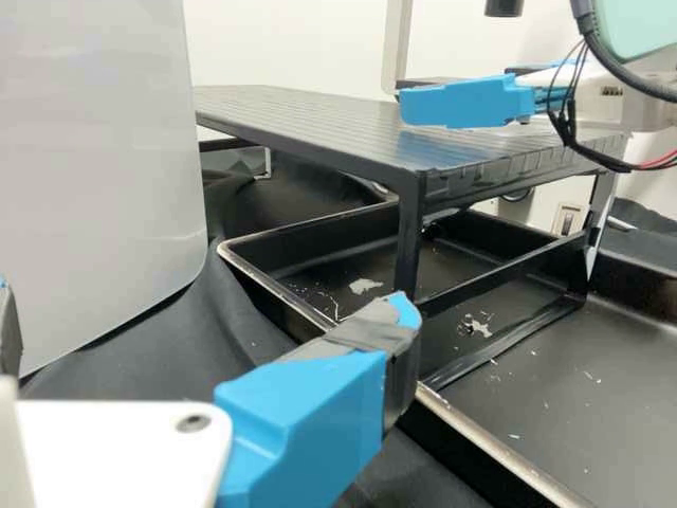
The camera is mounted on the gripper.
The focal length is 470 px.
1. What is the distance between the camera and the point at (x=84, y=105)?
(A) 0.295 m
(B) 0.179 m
(A)
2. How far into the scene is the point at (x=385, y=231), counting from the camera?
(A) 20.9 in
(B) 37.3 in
(A)
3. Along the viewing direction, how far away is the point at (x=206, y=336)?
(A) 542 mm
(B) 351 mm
(B)
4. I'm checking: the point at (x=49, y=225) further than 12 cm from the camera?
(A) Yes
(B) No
(A)
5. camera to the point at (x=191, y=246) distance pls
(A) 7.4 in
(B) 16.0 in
(B)
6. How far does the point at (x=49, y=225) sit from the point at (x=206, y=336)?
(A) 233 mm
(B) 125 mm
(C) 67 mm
(B)
